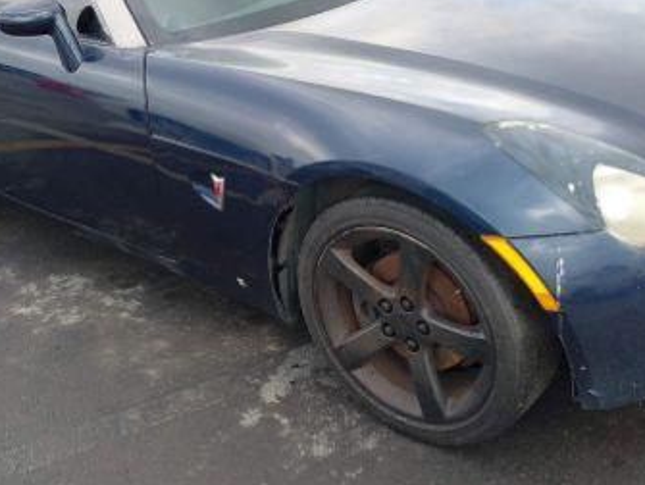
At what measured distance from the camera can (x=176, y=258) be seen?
3083 millimetres

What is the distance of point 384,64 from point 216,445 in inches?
44.6

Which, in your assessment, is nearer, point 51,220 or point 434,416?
point 434,416

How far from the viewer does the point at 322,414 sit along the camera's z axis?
2839mm

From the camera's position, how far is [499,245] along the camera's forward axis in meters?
2.20

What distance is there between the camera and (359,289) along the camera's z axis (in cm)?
256

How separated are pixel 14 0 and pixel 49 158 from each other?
0.57 meters

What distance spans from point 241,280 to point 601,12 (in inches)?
52.1

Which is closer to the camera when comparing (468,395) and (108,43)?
(468,395)

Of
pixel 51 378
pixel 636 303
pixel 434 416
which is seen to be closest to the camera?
pixel 636 303

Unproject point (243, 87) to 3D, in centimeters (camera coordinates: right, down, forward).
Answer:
(-21, -42, 267)

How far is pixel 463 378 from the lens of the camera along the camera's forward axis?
258 centimetres

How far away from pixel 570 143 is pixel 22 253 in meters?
2.48

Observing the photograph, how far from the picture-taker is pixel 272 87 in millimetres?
2627

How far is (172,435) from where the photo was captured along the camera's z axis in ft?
9.31

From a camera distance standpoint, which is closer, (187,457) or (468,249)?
(468,249)

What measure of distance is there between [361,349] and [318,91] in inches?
27.2

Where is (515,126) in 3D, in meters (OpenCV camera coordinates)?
(0.45, -0.27, 2.31)

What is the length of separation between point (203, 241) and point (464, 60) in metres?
0.92

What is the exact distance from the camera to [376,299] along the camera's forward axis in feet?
8.31

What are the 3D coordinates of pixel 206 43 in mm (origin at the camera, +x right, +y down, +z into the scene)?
(-343, -591, 2917)

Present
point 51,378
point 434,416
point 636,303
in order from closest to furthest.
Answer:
point 636,303
point 434,416
point 51,378

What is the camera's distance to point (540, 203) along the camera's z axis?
220 cm
